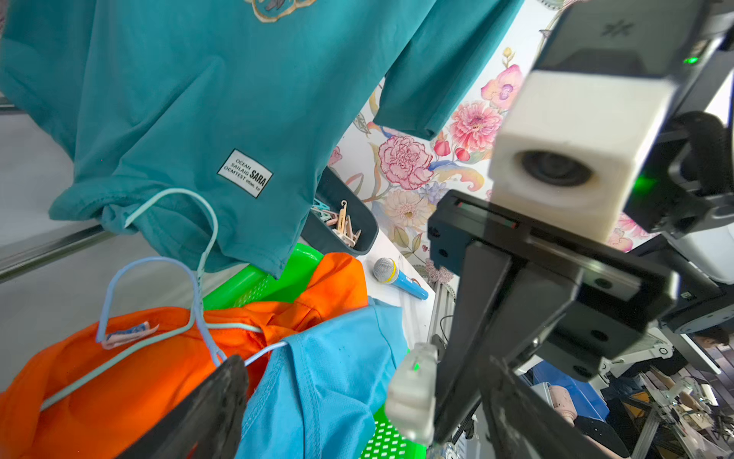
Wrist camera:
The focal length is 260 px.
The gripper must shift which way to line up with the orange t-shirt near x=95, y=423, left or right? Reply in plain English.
Horizontally, the orange t-shirt near x=95, y=423 is offset from the gripper to the left.
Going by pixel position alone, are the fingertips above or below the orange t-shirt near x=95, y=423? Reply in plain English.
In the frame, the fingertips are above the orange t-shirt near x=95, y=423.
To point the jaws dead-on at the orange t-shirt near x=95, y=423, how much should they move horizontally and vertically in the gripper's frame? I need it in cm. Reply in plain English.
In the gripper frame, pointing the fingers straight at the orange t-shirt near x=95, y=423 calls for a shift of 14.1 cm left and 6.0 cm down.
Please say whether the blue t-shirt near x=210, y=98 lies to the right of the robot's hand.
no
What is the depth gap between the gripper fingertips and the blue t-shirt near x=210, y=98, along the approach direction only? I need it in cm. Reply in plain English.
The fingertips would come level with the blue t-shirt near x=210, y=98 after a forward move of 22.5 cm.
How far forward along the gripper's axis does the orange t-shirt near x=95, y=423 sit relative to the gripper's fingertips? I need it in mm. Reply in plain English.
The forward offset of the orange t-shirt near x=95, y=423 from the gripper's fingertips along the gripper's axis is 14 mm.
